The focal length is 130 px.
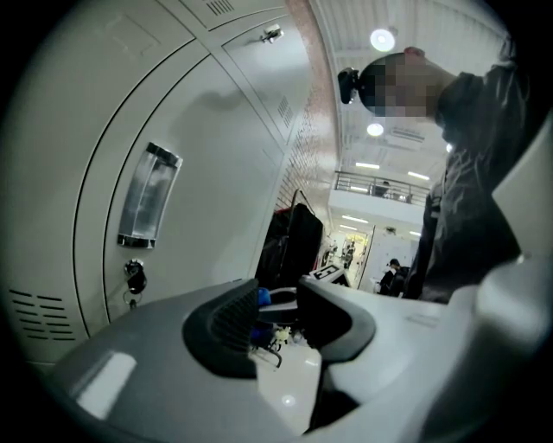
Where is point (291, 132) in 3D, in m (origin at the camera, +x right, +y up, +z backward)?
(0.040, 0.242, -0.325)

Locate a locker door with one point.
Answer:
(174, 157)

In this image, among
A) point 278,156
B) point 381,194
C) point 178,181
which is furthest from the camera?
point 381,194

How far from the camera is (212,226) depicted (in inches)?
7.03

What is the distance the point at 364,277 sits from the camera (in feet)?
9.410

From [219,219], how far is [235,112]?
0.164 m

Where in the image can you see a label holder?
[149, 195]

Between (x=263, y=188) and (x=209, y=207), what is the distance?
0.133 meters

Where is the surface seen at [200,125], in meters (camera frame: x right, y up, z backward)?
(-0.091, 0.114, -0.123)

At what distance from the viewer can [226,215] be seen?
0.199 meters

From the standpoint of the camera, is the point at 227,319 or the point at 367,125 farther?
the point at 367,125

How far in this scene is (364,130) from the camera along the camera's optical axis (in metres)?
3.227

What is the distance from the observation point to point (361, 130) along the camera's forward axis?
3276 millimetres

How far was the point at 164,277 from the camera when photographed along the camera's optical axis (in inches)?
4.85

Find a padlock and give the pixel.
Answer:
(135, 278)

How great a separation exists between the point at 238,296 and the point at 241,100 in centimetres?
25.2

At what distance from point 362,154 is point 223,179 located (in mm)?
5454

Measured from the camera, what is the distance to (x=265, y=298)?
0.214 metres

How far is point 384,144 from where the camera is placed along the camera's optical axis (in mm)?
3216
